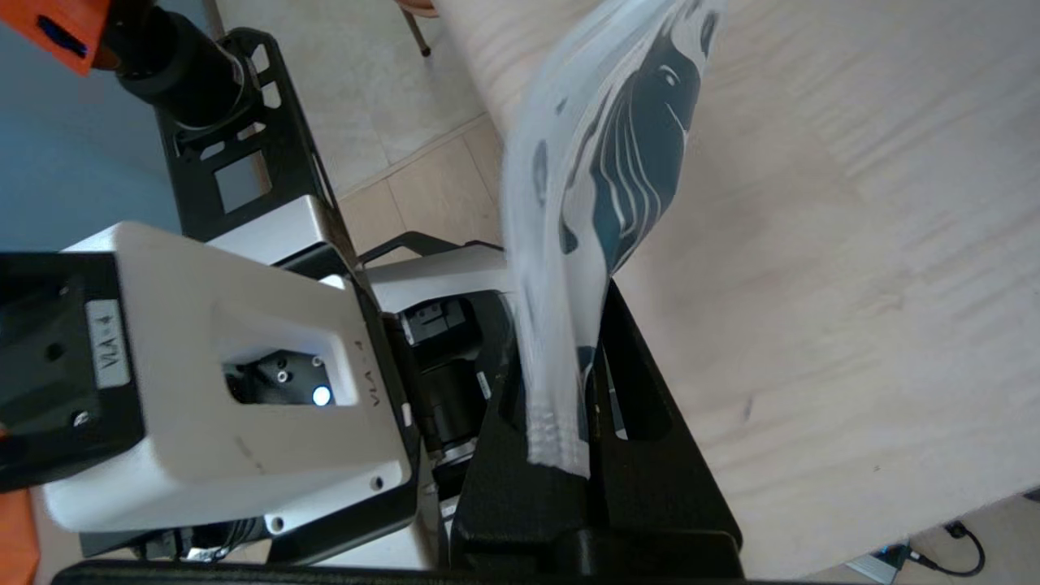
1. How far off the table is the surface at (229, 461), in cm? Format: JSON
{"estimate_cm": 2.9}
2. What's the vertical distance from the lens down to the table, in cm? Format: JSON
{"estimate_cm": 25.3}
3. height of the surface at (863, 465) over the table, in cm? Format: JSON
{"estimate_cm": 0.0}
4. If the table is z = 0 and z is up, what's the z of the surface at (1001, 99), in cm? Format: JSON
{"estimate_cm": 0.0}
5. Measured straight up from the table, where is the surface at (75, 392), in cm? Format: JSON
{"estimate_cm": 8.8}
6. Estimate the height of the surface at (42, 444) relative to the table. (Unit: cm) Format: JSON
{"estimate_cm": 10.0}
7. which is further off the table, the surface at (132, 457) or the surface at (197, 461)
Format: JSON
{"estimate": "surface at (132, 457)"}
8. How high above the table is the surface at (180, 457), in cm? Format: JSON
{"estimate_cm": 5.7}
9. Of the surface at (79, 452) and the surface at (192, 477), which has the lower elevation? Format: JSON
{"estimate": "surface at (192, 477)"}
